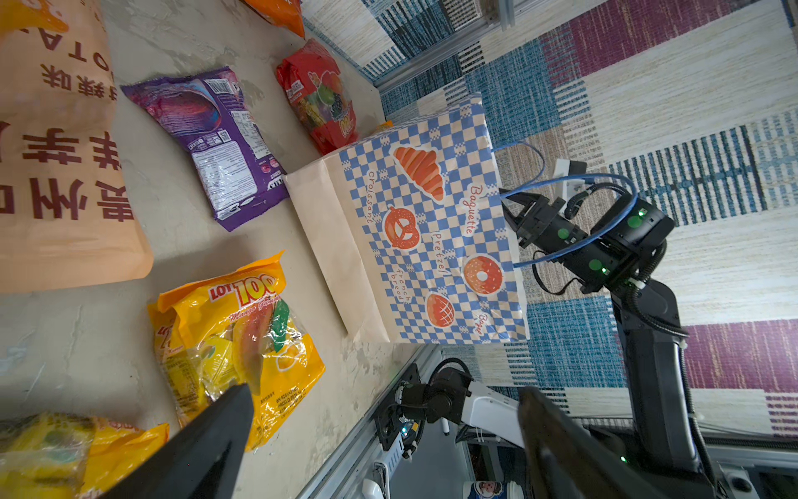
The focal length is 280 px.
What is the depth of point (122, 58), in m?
0.28
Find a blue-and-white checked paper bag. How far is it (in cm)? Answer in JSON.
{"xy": [433, 245], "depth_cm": 36.0}
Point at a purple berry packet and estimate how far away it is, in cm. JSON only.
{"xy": [198, 106], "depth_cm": 30.6}
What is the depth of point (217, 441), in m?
0.08
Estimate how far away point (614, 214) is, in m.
0.40
